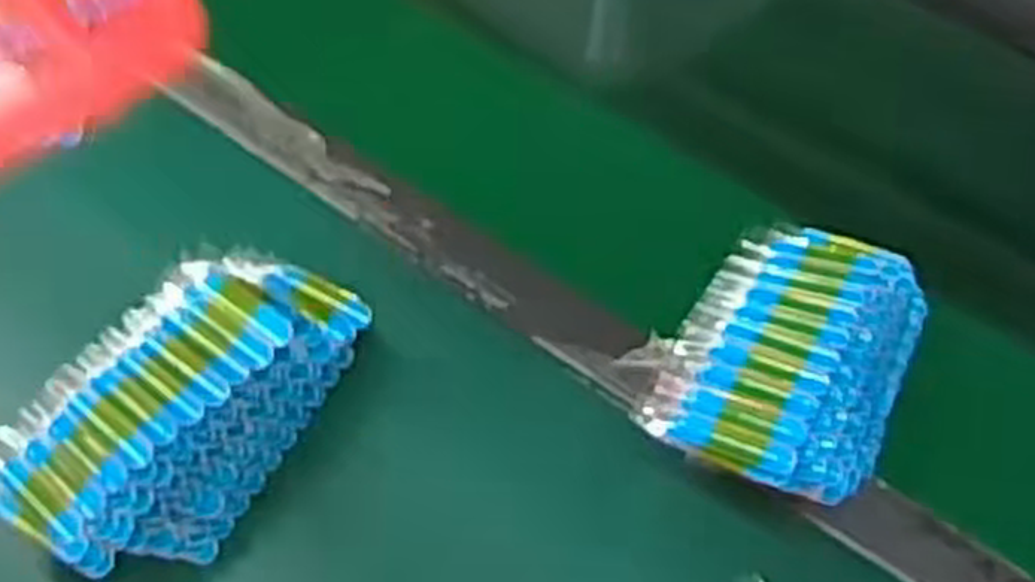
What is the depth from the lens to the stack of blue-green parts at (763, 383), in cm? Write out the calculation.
Edges: (818, 228), (734, 475)
True size across the line of sight ≈ 14.5 cm
Size in the image = √((818 − 734)² + (475 − 228)²) = 261 px
Focal length ≈ 1170 px
Distance = focal length × true size ÷ size in the image = 1170 × 14.5 ÷ 261 = 65.0 cm
